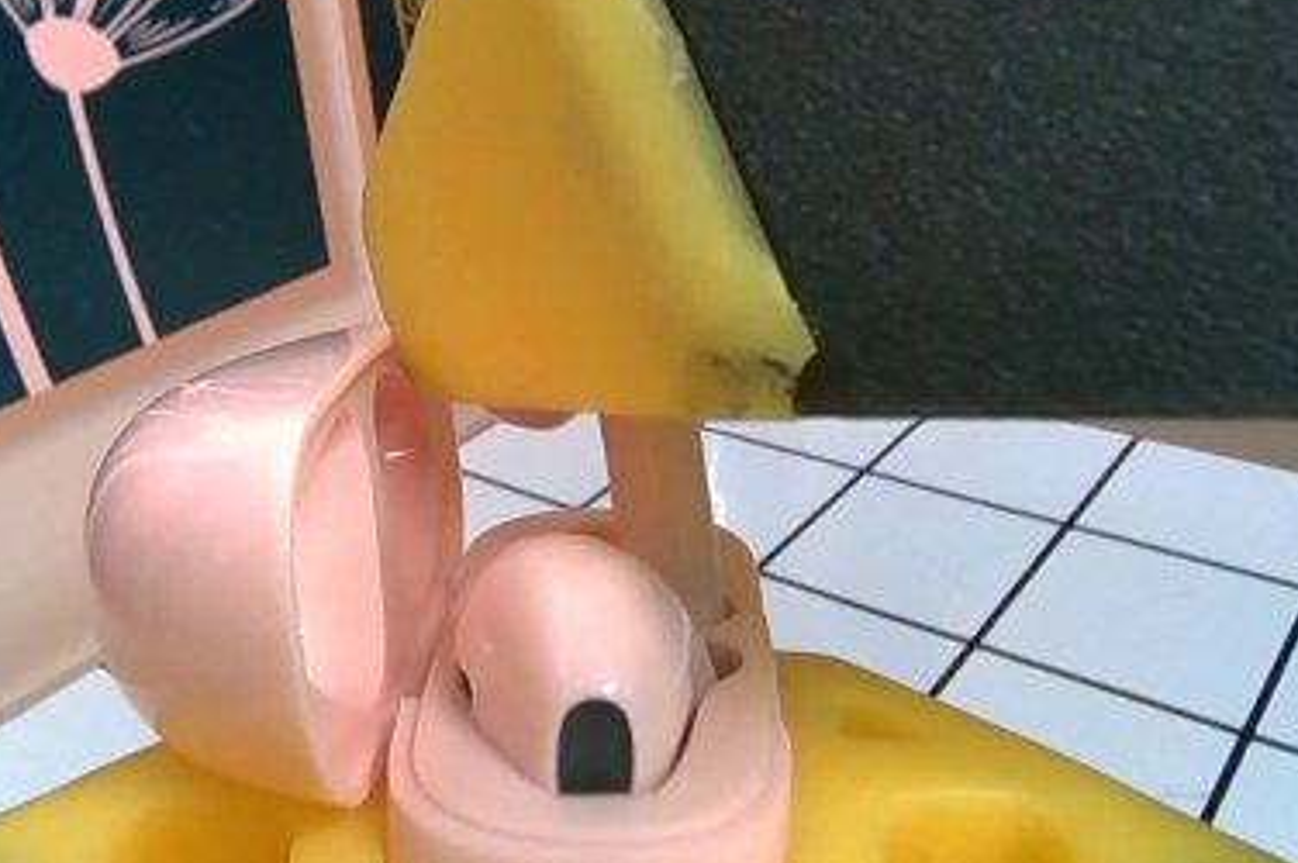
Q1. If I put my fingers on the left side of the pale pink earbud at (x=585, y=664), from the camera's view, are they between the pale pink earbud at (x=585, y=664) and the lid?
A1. Yes

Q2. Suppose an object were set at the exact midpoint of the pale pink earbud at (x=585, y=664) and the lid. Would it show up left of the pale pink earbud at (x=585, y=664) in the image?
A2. Yes

